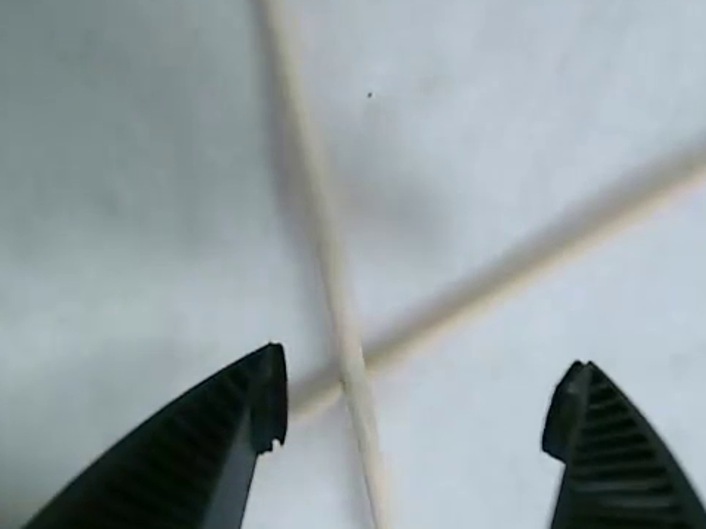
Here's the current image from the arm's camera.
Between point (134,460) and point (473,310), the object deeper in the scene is point (473,310).
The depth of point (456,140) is 0.149 metres.
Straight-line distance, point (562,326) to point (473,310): 0.022 metres.
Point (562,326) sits 0.160 metres from the camera.
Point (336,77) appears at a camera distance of 0.145 metres.
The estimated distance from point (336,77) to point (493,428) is 0.091 metres.
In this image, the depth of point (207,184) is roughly 0.146 metres.
